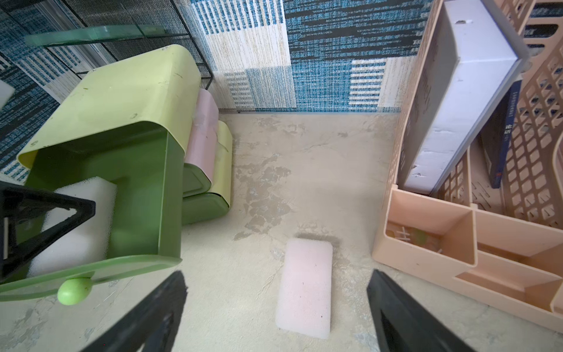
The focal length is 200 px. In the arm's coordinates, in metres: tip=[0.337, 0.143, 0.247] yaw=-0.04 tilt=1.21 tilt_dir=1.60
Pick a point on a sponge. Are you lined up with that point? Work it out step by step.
Sponge: at (81, 247)
Spot straight below the gripper: (309, 337)
Error right in the picture ≈ -0.241 m
Error up in the picture ≈ 0.065 m
Picture right, in the arm's axes = (cos(yaw), sin(yaw)) = (cos(-0.04), sin(-0.04)) = (0.999, -0.040)
Picture up, in the arm's axes = (-sin(yaw), cos(yaw)) = (0.040, 0.999)
Move = error right × picture right + error up × picture up = -0.241 × (0.999, -0.040) + 0.065 × (0.040, 0.999) = (-0.238, 0.075) m
Target = tip + move = (0.337, 0.143) + (-0.238, 0.075) = (0.099, 0.218) m
Distance to move = √((-0.238)² + 0.075²) = 0.250 m
Lined up (within 0.02 m)? 0.250 ≥ 0.02, so no
